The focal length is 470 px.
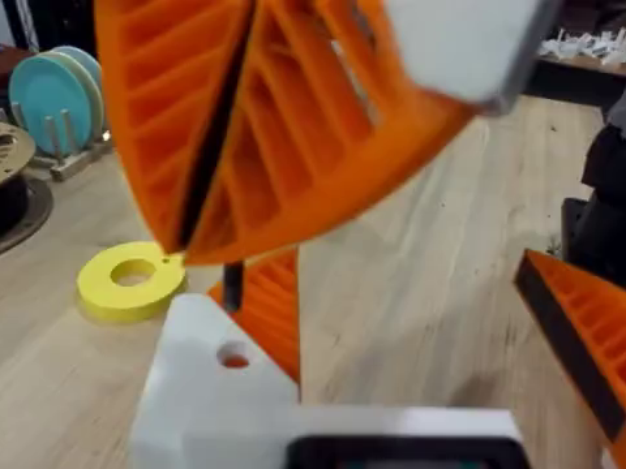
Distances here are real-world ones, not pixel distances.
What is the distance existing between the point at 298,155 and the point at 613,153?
0.362 m

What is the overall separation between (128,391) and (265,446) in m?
0.271

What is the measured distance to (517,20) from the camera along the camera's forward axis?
0.069m

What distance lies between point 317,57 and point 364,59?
0.011 metres

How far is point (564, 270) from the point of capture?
0.535 ft

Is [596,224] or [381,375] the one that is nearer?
[381,375]

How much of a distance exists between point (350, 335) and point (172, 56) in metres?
0.302

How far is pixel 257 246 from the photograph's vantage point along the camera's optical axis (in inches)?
3.96

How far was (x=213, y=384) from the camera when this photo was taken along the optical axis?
97 millimetres

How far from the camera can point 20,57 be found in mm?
1231

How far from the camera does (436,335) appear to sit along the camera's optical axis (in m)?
0.384

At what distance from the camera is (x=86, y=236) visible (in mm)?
461

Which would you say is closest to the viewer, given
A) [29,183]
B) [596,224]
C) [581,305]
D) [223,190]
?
[223,190]

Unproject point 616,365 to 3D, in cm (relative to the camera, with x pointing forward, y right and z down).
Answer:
(14.6, 9.1, 3.9)

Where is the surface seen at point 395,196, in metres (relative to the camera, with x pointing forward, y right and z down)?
(0.562, 0.097, -0.045)

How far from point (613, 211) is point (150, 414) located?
424 millimetres

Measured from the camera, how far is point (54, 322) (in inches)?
14.50

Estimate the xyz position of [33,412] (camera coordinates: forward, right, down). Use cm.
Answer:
(30.4, -18.4, 11.7)

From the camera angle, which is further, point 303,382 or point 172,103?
point 303,382

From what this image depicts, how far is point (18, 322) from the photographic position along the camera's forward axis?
0.366 metres

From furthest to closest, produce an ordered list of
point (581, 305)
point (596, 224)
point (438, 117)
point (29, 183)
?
point (29, 183) > point (596, 224) > point (581, 305) > point (438, 117)

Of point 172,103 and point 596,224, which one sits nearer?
point 172,103

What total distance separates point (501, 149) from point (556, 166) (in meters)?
0.075
